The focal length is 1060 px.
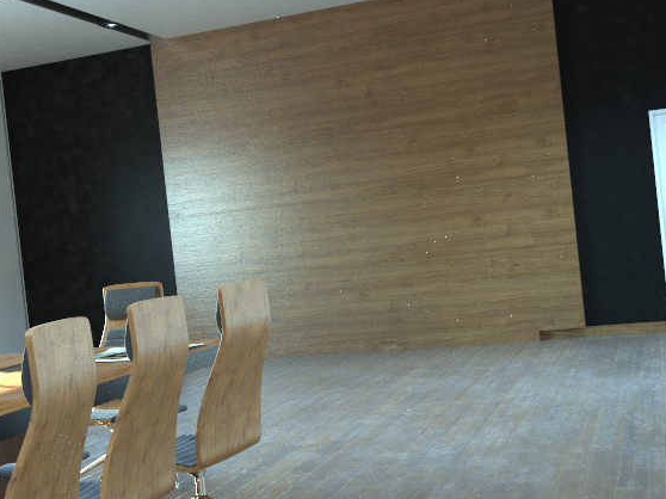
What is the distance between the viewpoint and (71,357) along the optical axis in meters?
2.81

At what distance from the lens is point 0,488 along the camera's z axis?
14.5 ft

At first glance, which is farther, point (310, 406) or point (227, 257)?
point (227, 257)

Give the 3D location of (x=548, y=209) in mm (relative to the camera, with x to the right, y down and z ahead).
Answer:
(2151, -400, 10843)

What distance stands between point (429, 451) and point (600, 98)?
580 centimetres

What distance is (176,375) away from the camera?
3741 mm

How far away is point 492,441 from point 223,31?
6.93 metres

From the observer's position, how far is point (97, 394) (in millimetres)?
4028

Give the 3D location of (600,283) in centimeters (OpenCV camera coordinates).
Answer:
(267, 34, 1084)

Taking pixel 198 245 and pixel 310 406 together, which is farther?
pixel 198 245

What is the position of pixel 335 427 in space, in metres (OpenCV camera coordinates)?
(0.02, 1.19, 7.06)

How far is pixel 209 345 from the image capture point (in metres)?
5.22

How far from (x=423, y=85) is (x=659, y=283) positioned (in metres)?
3.08

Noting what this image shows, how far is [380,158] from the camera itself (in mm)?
11307

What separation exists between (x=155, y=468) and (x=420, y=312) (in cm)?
767

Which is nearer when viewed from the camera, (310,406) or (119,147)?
(310,406)

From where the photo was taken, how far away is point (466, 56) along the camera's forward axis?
1102 centimetres

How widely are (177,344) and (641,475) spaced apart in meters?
2.54

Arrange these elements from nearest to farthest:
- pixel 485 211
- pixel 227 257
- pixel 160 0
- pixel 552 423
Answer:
pixel 552 423 → pixel 160 0 → pixel 485 211 → pixel 227 257

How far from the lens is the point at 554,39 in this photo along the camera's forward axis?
35.3ft

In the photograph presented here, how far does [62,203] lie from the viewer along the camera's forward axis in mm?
12533

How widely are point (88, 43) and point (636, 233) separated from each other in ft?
20.3

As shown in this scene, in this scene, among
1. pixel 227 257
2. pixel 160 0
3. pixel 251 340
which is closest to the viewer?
pixel 251 340
